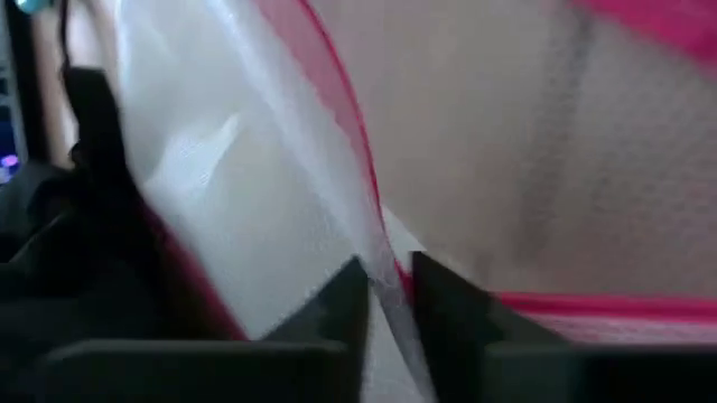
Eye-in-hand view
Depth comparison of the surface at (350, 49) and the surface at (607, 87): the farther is the surface at (350, 49).
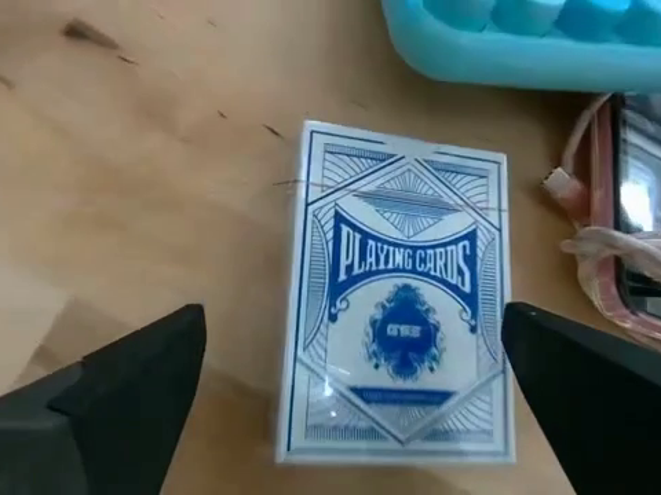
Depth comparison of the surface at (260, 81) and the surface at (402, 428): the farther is the surface at (260, 81).
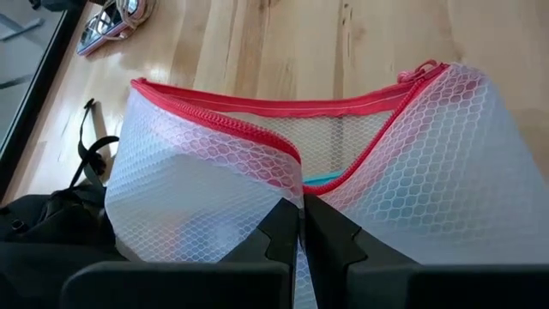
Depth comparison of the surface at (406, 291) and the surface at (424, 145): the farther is the surface at (424, 145).
